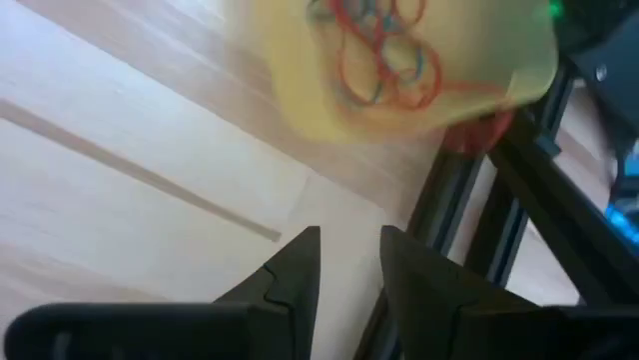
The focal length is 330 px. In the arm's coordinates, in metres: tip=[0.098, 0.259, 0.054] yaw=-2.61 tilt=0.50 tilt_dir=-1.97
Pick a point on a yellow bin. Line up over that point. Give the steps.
Yellow bin: pixel (397, 29)
Where the gripper would land: (287, 208)
Gap right in the image: about 0.069 m
Gap up in the image: about 0.104 m
Image right, in the arm's axes = (cos(yaw), sin(yaw)) = (cos(-2.61), sin(-2.61)) = (-0.862, -0.507)
Image up, in the arm's axes = (-sin(yaw), cos(yaw)) = (0.507, -0.862)
Move = gap right * image right + gap up * image up = 0.069 * (-0.862, -0.507) + 0.104 * (0.507, -0.862) = (-0.007, -0.125) m
New position = tip + move = (0.098, 0.259) + (-0.007, -0.125) = (0.091, 0.134) m
Distance to move = sqrt((-0.007)^2 + (-0.125)^2) = 0.125 m
Already lined up (within 0.02 m)? 0.125 >= 0.02, so no
